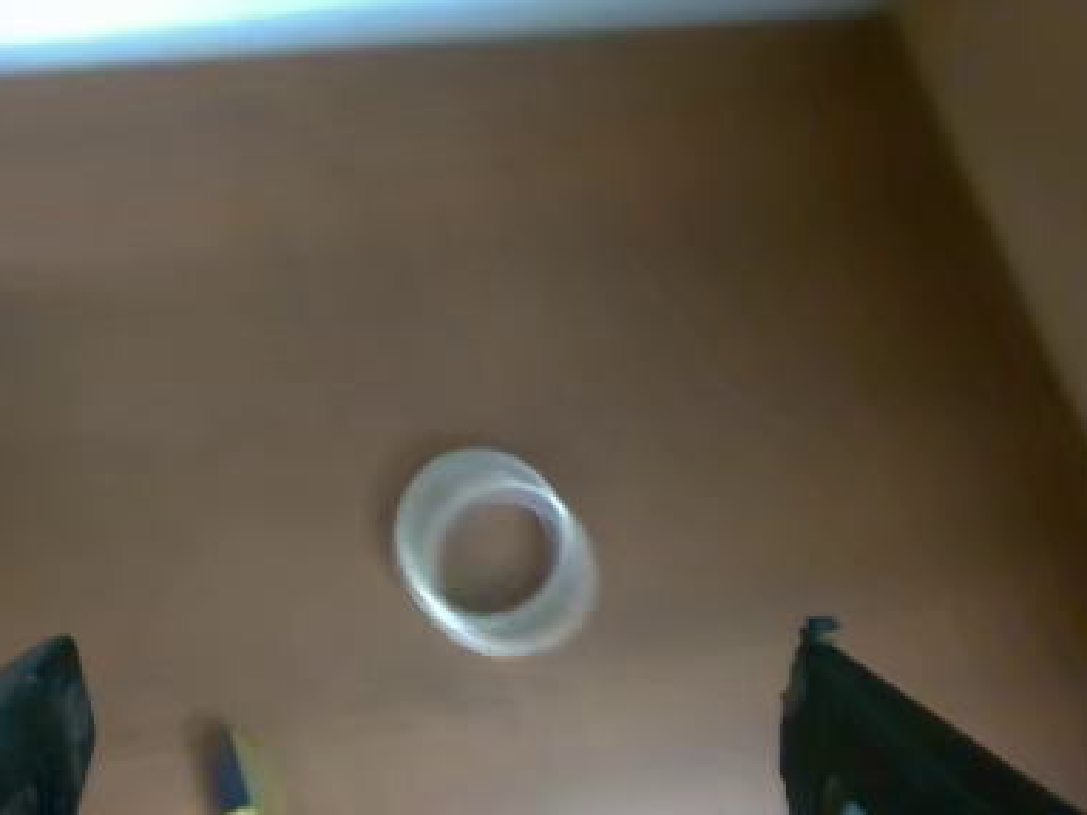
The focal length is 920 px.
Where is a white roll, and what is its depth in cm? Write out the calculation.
Position in the image: (475, 478)
Edges: (424, 470), (560, 640)
Span in the image = √((560 − 424)² + (640 − 470)²) = 218 px
Physical span ≈ 11.4 cm
Depth = focal length × physical span / span in the image = 920 × 11.4 / 218 = 48.1 cm
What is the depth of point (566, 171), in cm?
57.9
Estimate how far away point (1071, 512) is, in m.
0.550
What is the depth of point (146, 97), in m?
0.553
